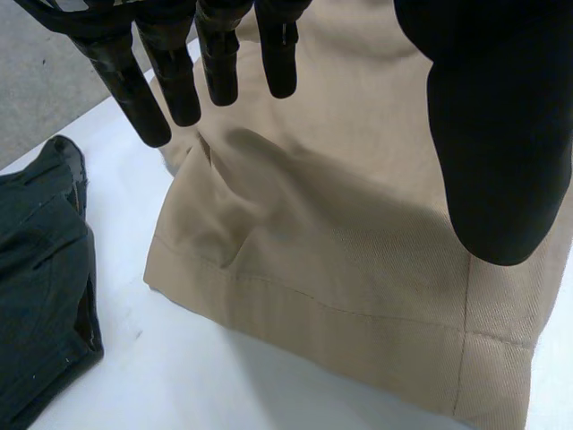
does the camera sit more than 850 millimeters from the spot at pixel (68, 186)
No

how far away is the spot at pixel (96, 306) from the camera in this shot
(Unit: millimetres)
Around 249 millimeters

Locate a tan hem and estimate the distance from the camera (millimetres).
(269, 298), 196 millimeters

